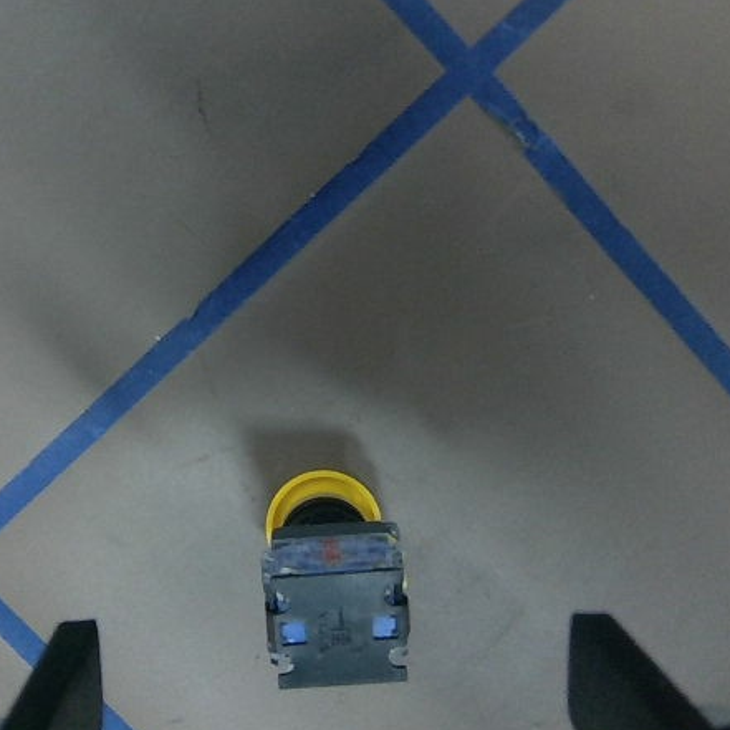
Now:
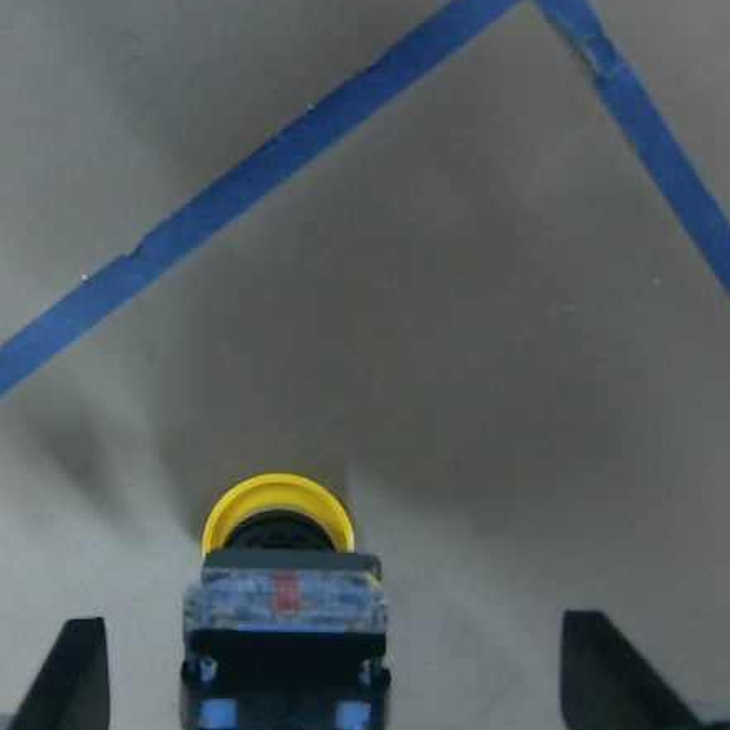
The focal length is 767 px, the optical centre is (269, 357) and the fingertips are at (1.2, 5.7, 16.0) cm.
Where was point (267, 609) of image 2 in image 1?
[319, 560]
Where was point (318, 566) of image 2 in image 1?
[352, 532]
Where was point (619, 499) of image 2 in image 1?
[584, 464]
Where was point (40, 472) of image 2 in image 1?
[139, 487]
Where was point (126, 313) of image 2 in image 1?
[192, 362]
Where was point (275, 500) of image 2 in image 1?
[318, 490]
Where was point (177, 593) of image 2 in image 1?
[252, 565]
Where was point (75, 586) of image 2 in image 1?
[173, 571]
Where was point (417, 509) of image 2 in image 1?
[426, 486]
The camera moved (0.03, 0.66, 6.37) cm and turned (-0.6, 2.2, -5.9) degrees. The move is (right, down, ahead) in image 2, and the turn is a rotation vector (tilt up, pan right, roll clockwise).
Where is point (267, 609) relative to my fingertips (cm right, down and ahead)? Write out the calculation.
In image 1: (319, 560)
Lens distortion: small
Without the rotation = (319, 560) rotated by (0.6, -2.2, 5.9) degrees = (269, 554)
Disparity in y = 554 - 609 = -55 px
Pixels from centre = 554 - 357 = 197 px
Depth = (focal length * move down - pixels from centre * move ahead) / disparity = (767 * 0.66 - 197 * 6.37) / (-55) = (506.22 - 1254.89) / (-55) = -748.67 / (-55) = 13.6 cm
Right of the camera = (x - centre x) * depth / focal length = (267 - 269) * 13.6 / 767 = 0.0 cm
Down from the camera = (y - centre y) * depth / focal length = (609 - 357) * 13.6 / 767 = 4.5 cm
From the fingertips = (right, down, depth) - fingertips = (0.0, 4.5, 13.6) - (1.2, 5.7, 16.0) = (-1.2, -1.2, -2.4) cm
If I closed now, would that point be between the fingertips? maybe
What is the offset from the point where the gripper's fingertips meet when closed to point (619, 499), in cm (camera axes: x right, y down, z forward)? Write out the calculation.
In image 1: (584, 464)
Lens distortion: small
Without the rotation = (584, 464) rotated by (0.6, -2.2, 5.9) degrees = (538, 484)
Disparity in x = 538 - 619 = -81 px
Pixels from centre = 538 - 269 = 269 px
Depth = (focal length * move right - pixels from centre * move ahead) / disparity = (767 * 0.03 - 269 * 6.37) / (-81) = (23.01 - 1713.53) / (-81) = -1690.52 / (-81) = 20.9 cm
Right of the camera = (x - centre x) * depth / focal length = (619 - 269) * 20.9 / 767 = 9.5 cm
Down from the camera = (y - centre y) * depth / focal length = (499 - 357) * 20.9 / 767 = 3.9 cm
From the fingertips = (right, down, depth) - fingertips = (9.5, 3.9, 20.9) - (1.2, 5.7, 16.0) = (8.3, -1.8, 4.9) cm
If I closed now, would that point be between the fingertips? no
